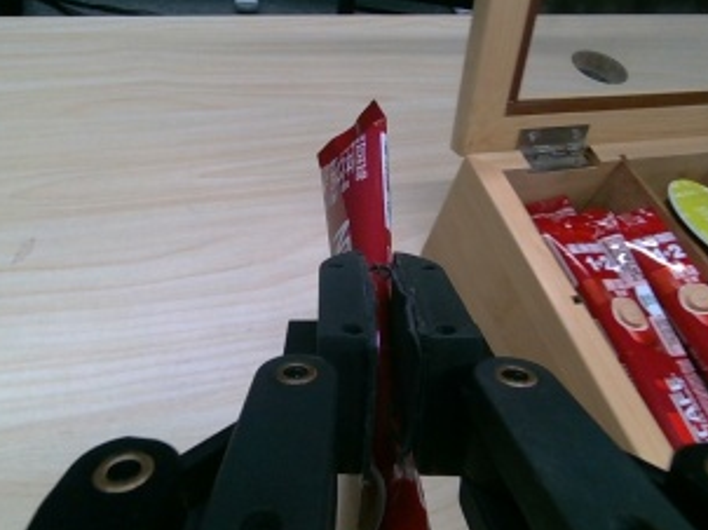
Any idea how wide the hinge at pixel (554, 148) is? 1.9 cm
